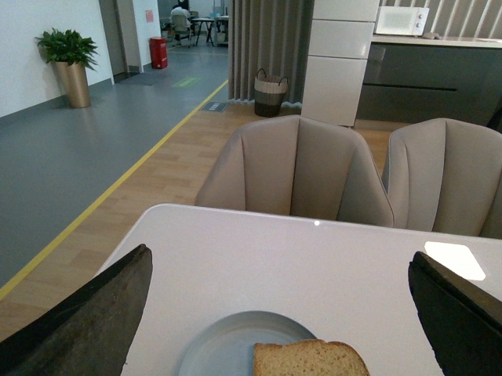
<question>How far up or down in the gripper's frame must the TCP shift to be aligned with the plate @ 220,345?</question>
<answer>0.338 meters down</answer>
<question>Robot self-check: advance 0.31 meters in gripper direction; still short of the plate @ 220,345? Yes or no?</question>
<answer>No</answer>
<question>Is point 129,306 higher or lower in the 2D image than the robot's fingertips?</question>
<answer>Lower</answer>
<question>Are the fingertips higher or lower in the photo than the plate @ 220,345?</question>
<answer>Higher</answer>
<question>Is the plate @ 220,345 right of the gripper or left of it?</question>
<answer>Left</answer>
